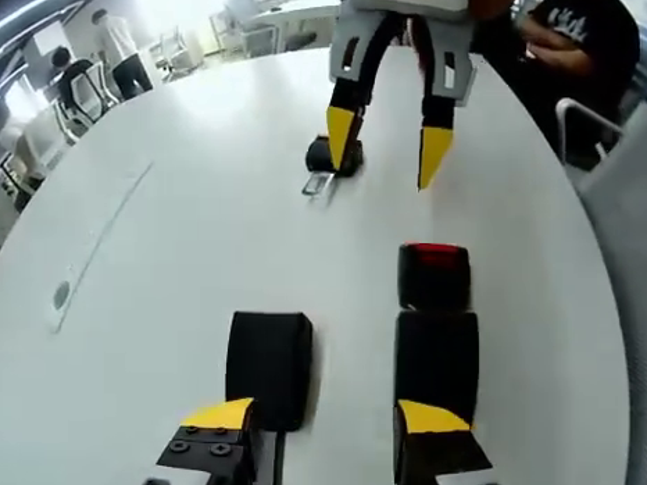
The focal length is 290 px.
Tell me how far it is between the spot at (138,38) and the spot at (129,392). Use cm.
I'd say 458.2 cm.
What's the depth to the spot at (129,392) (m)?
Roughly 0.184 m from the viewpoint.
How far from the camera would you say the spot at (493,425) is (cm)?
It's 14.0 cm away.
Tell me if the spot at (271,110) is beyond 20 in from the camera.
No.
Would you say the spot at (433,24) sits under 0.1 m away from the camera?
No.
